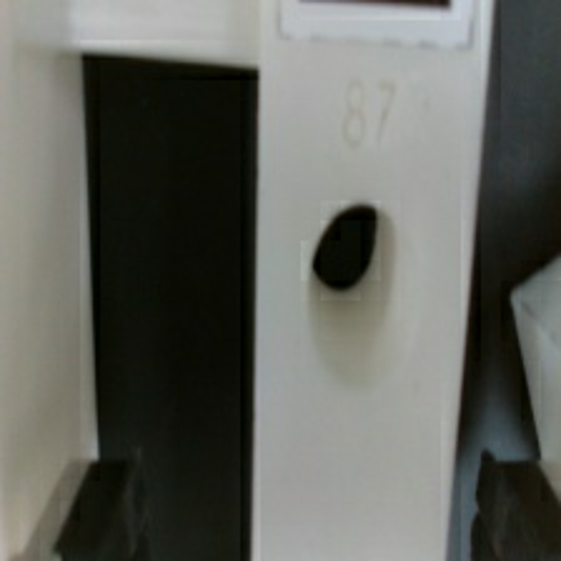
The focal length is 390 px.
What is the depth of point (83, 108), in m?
0.083
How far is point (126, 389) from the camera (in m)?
0.093
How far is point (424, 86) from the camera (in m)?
0.054
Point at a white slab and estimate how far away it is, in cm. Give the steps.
Position in the image: (359, 391)
Endpoints: (260, 279), (468, 283)
Size in pixels = √((468 − 260)² + (283 − 279)²) = 208 px
Real size ≈ 3.0 cm
Distance from the camera = focal length × real size ÷ size in pixels = 390 × 3.0 ÷ 208 = 5.6 cm
